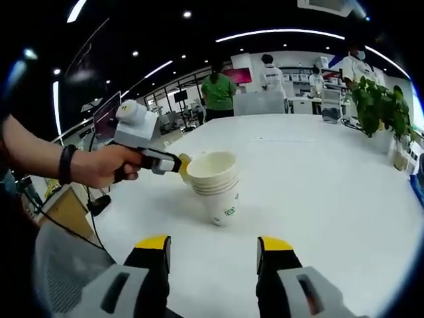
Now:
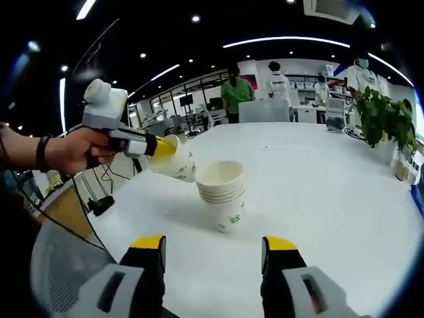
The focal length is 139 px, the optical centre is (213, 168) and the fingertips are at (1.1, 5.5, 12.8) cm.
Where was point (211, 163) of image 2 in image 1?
[204, 155]
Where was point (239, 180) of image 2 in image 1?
[232, 170]
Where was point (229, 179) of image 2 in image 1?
[221, 169]
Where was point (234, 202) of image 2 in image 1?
[228, 194]
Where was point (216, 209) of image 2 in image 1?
[210, 202]
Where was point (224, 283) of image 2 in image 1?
[220, 278]
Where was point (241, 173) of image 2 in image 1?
[234, 164]
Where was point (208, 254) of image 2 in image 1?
[204, 248]
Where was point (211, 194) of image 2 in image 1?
[203, 186]
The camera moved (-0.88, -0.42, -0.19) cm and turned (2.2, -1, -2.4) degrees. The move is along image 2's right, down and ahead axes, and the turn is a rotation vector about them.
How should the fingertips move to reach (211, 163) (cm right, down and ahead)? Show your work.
Match in image 1: (204, 155)
Lens distortion: small
Corrected for the turn = (204, 155) rotated by (-2.2, 1, 2.4) degrees = (207, 160)
Shift in x = 207 - 211 = -4 px, too small to triangulate
Depth ≈ 24.1 cm
Right of the camera = (x - centre x) · depth / focal length = (211 - 213) · 24.1 / 139 = -0.3 cm
Down from the camera = (y - centre y) · depth / focal length = (163 - 168) · 24.1 / 139 = -0.9 cm
Offset = (right, down, depth) - fingertips = (-0.3, -0.9, 24.1) - (1.1, 5.5, 12.8) = (-1.4, -6.4, 11.3) cm
Is that point where the fingertips would close? no
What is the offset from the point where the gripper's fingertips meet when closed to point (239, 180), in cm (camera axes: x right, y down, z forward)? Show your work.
Match in image 1: (232, 170)
Lens distortion: small
Corrected for the turn = (232, 170) rotated by (-2.2, 1, 2.4) degrees = (234, 176)
Shift in x = 234 - 239 = -5 px, too small to triangulate
Depth ≈ 19.0 cm
Right of the camera ≈ 3.7 cm
Down from the camera ≈ 1.5 cm
Offset = (right, down, depth) - fingertips = (3.7, 1.5, 19.0) - (1.1, 5.5, 12.8) = (2.6, -4.0, 6.2) cm
Is that point where the fingertips would close? no
